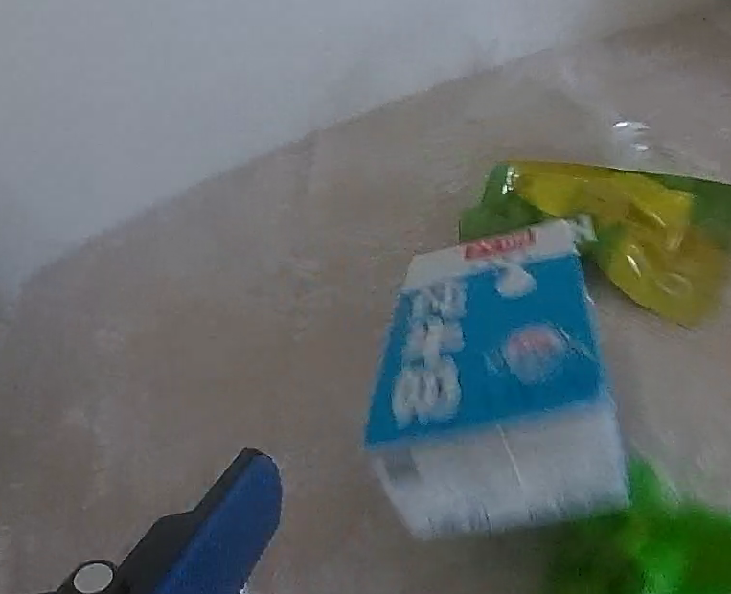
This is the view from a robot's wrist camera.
line length the surface at (557, 485) to the surface at (551, 406): 2.2 centimeters
the surface at (83, 41) z distance from camera: 30.6 centimeters
distance from the surface at (519, 122) to the surface at (142, 102): 23.3 centimeters
lens-to-surface at (557, 485) distance: 12.5 centimeters
distance camera to the surface at (142, 102): 34.3 centimeters
direct distance the surface at (83, 41)–the surface at (682, 35): 35.1 centimeters
the surface at (551, 406) distance from lens: 11.7 centimeters
